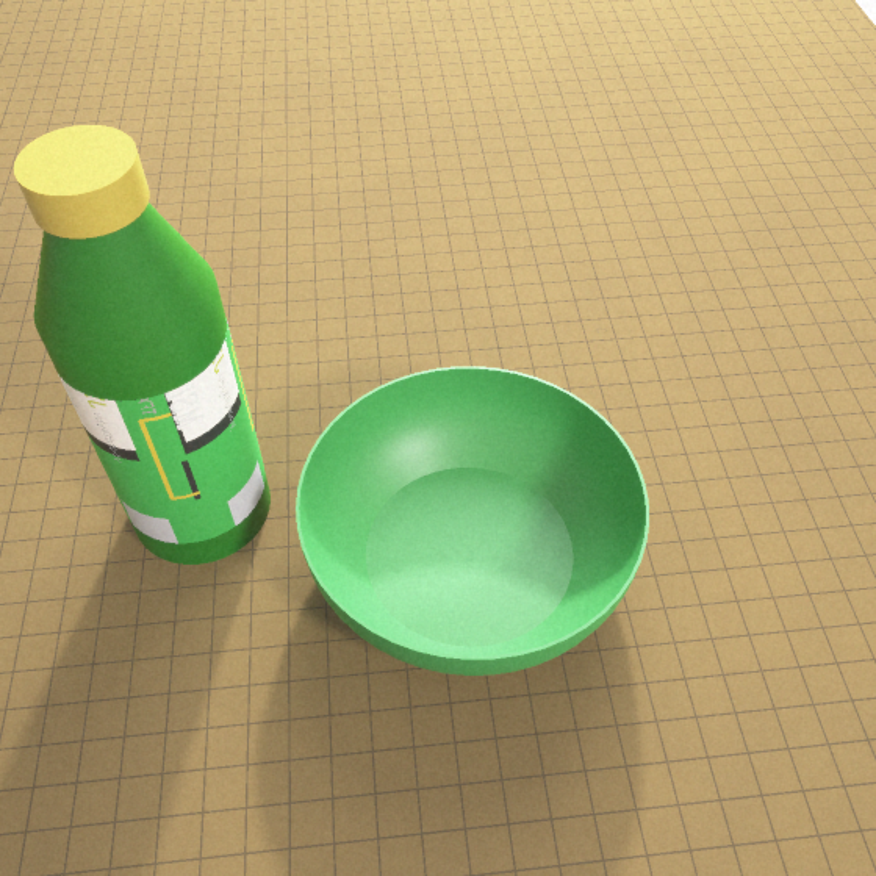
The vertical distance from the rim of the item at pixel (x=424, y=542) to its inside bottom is 3.6 centimetres.
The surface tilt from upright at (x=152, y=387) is 0°.
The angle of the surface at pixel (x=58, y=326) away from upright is 23°.
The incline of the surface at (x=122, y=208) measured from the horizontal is 90°.
